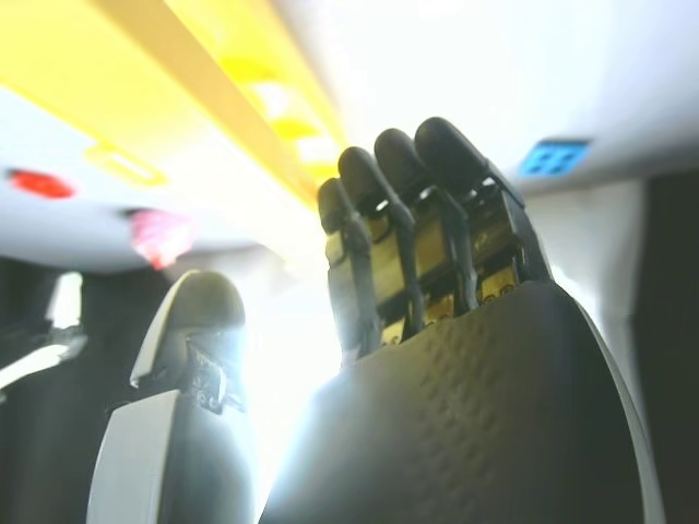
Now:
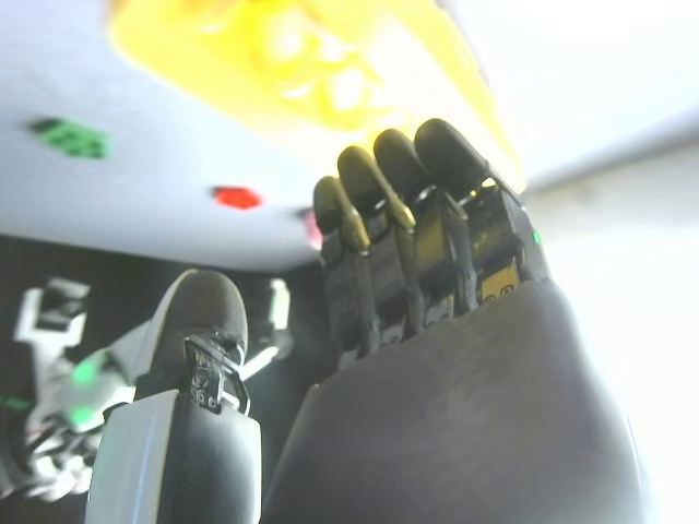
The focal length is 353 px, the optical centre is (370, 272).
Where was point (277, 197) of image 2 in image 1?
[97, 191]
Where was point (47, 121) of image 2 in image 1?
out of view
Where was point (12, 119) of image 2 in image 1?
out of view
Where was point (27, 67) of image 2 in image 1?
out of view
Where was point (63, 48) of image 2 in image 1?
out of view
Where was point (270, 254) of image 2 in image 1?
[91, 254]
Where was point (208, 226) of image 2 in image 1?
[3, 212]
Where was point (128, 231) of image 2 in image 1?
out of view
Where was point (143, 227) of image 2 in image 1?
out of view
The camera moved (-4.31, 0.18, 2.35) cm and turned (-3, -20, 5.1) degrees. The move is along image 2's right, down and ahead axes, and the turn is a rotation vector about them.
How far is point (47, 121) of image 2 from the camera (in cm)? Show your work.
In image 1: out of view, so can't triangulate
Depth ≈ 25.8 cm
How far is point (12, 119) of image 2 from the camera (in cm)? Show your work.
In image 1: out of view, so can't triangulate
Depth ≈ 25.3 cm
